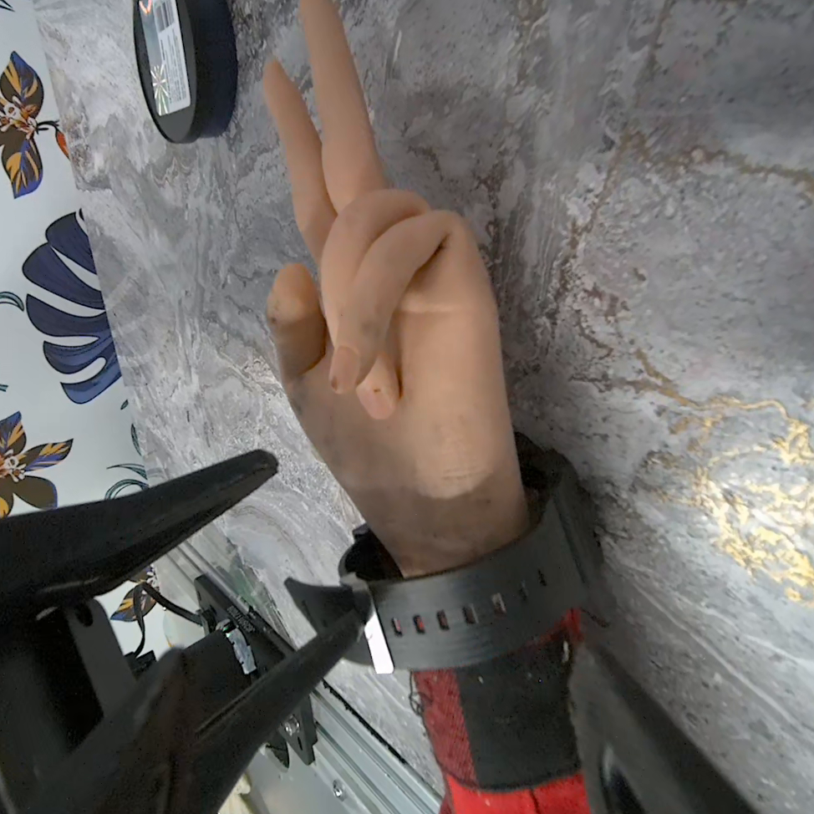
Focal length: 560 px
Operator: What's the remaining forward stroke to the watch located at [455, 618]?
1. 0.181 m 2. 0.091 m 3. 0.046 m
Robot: 3. 0.046 m
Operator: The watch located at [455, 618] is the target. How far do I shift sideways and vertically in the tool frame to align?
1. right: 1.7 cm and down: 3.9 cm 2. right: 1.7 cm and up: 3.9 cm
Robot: 1. right: 1.7 cm and down: 3.9 cm
